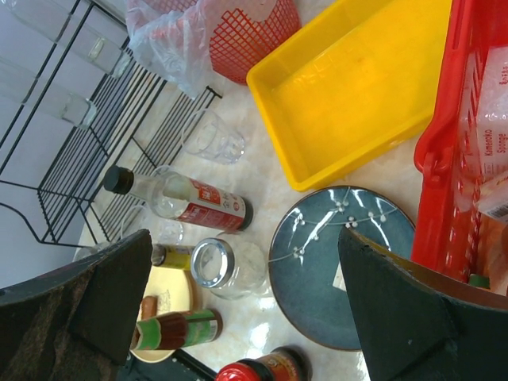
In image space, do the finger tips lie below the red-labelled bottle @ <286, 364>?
No.
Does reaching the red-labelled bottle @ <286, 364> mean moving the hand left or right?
Right.
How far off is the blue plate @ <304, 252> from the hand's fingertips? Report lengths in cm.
~32.7 cm.
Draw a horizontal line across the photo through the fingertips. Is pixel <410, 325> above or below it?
Below.
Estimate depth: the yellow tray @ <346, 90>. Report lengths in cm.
~49.2 cm.
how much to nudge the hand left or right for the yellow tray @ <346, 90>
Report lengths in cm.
Right 15.2 cm.
